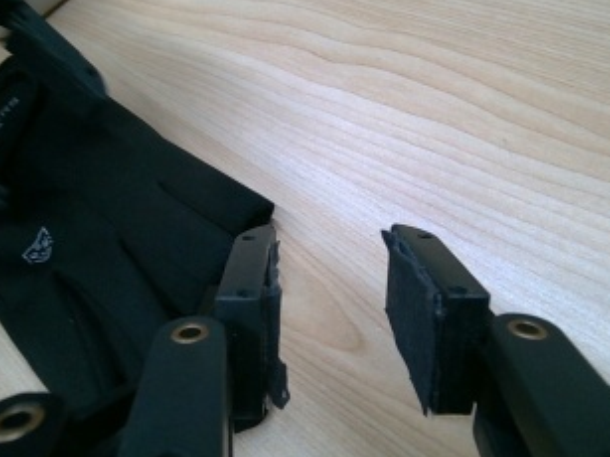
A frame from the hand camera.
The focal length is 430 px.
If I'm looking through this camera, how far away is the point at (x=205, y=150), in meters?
0.210 m.
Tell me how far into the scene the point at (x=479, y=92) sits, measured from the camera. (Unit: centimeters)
19.4 cm.
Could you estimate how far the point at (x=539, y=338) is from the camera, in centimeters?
6.6 cm.
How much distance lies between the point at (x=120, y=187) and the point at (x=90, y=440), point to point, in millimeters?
151 mm.
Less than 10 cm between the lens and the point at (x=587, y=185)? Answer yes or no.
No.
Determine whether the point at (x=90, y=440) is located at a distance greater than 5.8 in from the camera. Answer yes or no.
No.
